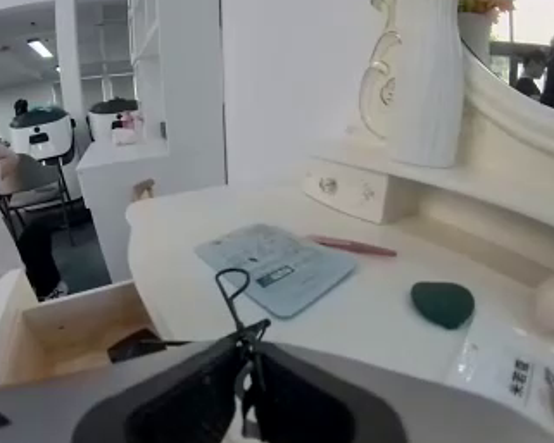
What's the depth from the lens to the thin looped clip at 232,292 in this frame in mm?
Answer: 226 mm
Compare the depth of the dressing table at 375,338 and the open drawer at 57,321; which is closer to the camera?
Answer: The dressing table
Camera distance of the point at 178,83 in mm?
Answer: 863 mm
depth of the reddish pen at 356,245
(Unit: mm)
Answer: 289 mm
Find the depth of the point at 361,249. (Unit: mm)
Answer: 285 mm
